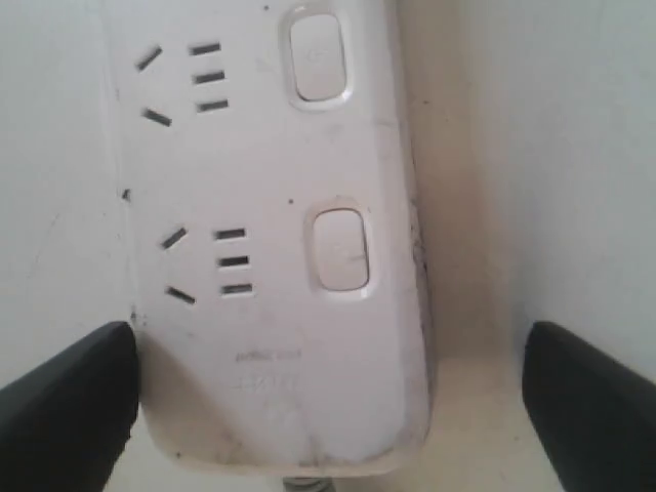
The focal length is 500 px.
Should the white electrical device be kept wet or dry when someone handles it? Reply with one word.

Dry

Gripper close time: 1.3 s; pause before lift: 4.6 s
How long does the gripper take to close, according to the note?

The gripper takes 1.3 s to close.

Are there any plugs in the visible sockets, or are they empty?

They are empty.

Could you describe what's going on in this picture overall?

A white, somewhat scuffed power strip with slotted sockets and rocker-style buttons lies on a pale surface. Two dark gripper fingers reach in from the lower left and lower right. The view is slightly blurry, and a dark cord end shows at the bottom of the strip.

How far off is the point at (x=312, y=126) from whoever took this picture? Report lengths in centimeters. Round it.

It's about 10 centimetres away.

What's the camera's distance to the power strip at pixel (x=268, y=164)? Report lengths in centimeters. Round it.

Its depth is about 11 centimetres.

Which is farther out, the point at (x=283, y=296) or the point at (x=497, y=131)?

My answer is the point at (x=497, y=131).

